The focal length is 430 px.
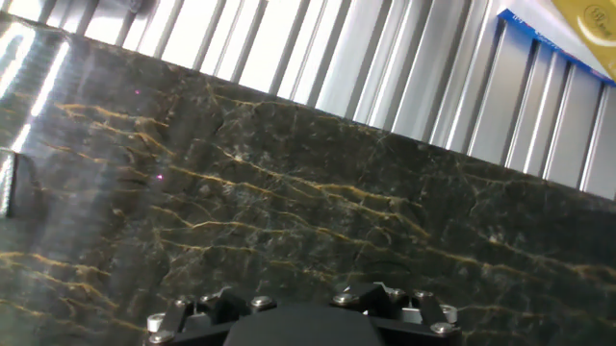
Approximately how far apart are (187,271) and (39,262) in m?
0.133

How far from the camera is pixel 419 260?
0.413 m

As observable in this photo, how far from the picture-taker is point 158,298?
0.398 metres

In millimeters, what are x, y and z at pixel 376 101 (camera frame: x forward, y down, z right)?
(437, -68, 66)

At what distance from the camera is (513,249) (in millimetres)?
419

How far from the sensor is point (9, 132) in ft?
1.355

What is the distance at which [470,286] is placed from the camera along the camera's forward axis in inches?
16.23

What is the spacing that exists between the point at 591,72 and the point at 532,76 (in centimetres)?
5.6

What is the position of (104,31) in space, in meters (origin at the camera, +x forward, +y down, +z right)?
(0.432, -0.136, -0.204)

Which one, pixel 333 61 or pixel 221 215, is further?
pixel 333 61

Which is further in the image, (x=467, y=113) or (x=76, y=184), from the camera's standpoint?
(x=467, y=113)

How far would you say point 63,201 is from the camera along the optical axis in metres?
0.406

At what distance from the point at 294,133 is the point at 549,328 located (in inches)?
11.96

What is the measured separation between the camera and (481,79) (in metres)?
0.446

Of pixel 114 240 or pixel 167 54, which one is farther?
pixel 167 54

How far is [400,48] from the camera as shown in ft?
1.464

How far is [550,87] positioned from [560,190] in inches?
4.19

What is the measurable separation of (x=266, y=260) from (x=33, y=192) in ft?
0.741

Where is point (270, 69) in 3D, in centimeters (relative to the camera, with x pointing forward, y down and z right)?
(43.6, -10.0, -4.0)

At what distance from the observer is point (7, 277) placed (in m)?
0.395

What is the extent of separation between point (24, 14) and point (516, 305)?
1.815ft
